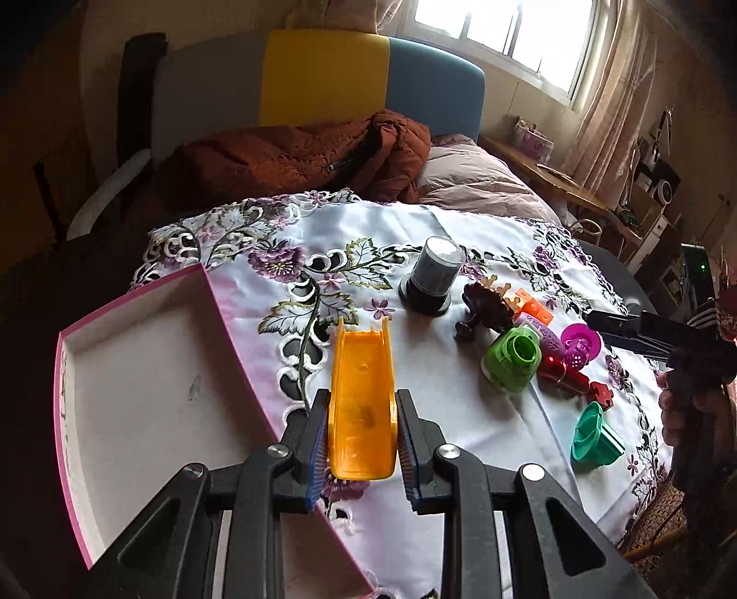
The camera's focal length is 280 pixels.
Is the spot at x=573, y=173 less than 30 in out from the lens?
no
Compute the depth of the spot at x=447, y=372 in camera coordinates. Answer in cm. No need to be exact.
About 24 cm.
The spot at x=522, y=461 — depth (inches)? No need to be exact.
I'd say 8 in.
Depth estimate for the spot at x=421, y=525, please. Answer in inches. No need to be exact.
It's 6 in away.
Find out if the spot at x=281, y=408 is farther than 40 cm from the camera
no
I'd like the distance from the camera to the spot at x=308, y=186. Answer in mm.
It's roughly 518 mm from the lens.
